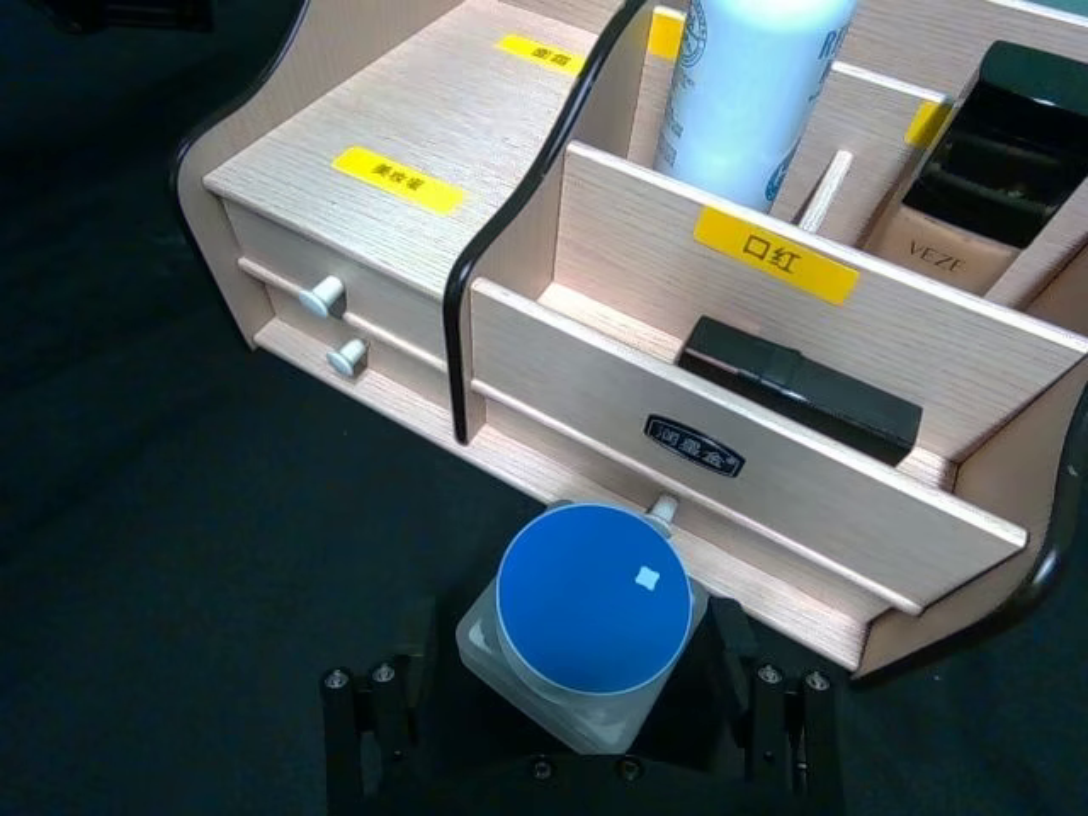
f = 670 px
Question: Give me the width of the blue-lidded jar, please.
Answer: About 2.1 inches across.

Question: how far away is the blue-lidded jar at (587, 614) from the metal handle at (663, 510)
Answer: It comes to 2.5 inches.

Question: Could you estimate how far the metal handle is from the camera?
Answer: I'd say 9.1 inches.

